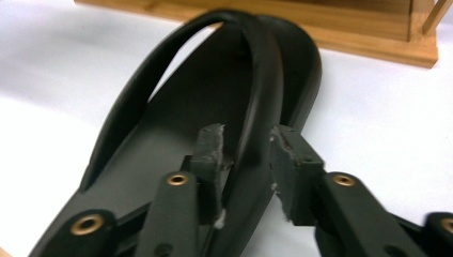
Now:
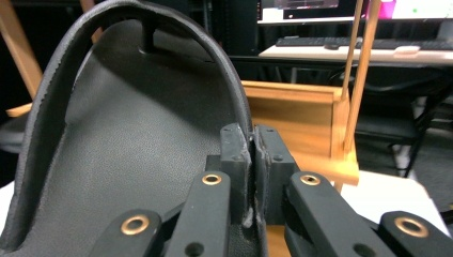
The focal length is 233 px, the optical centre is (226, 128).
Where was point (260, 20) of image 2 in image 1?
out of view
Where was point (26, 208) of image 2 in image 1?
moved
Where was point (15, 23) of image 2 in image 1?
out of view
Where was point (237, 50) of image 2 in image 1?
out of view
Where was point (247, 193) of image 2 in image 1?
on the gripper
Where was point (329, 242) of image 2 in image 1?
on the gripper
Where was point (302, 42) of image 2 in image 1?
out of view
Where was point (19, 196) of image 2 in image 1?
moved
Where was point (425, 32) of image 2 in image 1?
out of view
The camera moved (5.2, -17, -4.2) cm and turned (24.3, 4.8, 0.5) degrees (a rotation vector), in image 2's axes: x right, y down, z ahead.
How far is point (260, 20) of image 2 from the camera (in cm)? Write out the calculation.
Match in image 1: out of view, so can't triangulate
Depth by eye: about 148.7 cm
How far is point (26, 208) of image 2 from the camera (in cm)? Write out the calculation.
Match in image 1: it moved, so can't triangulate
Depth by eye: about 12.4 cm
